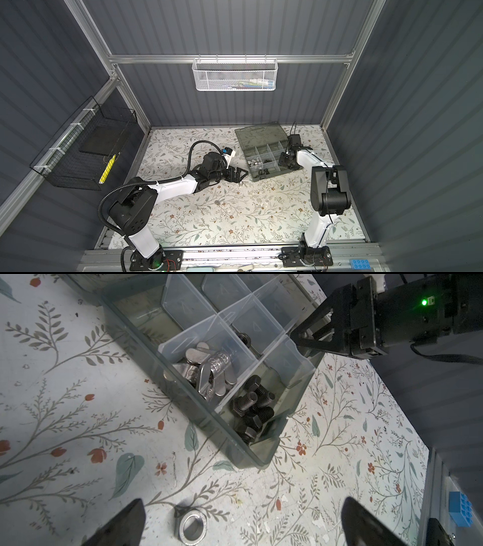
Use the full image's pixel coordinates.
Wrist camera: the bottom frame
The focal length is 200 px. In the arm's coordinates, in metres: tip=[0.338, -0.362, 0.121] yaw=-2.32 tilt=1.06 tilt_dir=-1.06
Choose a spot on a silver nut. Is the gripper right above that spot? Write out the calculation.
Silver nut: pixel (191, 528)
Spot straight below the gripper: (186, 513)
Gap right in the picture ~ 0.008 m
Gap up in the picture ~ -0.010 m
Picture right, in the arm's axes = (cos(yaw), sin(yaw)) = (cos(-2.32), sin(-2.32)) = (-0.681, -0.732)
Picture up, in the arm's axes = (-sin(yaw), cos(yaw)) = (0.732, -0.681)
Move = gap right * picture right + gap up * picture up = 0.008 * (-0.681, -0.732) + (-0.010) * (0.732, -0.681) = (-0.013, 0.001) m
Target = tip + move = (0.338, -0.362) + (-0.013, 0.001) = (0.325, -0.361) m
Length of the move = sqrt((-0.013)**2 + 0.001**2) = 0.013 m
Lined up (within 0.02 m)? 0.013 < 0.02, so yes
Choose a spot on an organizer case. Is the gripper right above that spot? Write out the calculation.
Organizer case: pixel (193, 415)
Spot straight below the gripper: (186, 513)
Gap right in the picture ~ -0.006 m, ignoring height (the point only appears right of the landing spot because of the viewpoint)
Gap up in the picture ~ 0.078 m
Picture right, in the arm's axes = (cos(yaw), sin(yaw)) = (cos(-2.32), sin(-2.32)) = (-0.681, -0.732)
Picture up, in the arm's axes = (-sin(yaw), cos(yaw)) = (0.732, -0.681)
Move = gap right * picture right + gap up * picture up = -0.006 * (-0.681, -0.732) + 0.078 * (0.732, -0.681) = (0.061, -0.049) m
Target = tip + move = (0.338, -0.362) + (0.061, -0.049) = (0.399, -0.411) m
Length of the move = sqrt(0.061**2 + (-0.049)**2) = 0.078 m
Lined up (within 0.02 m)? 0.078 >= 0.02, so no
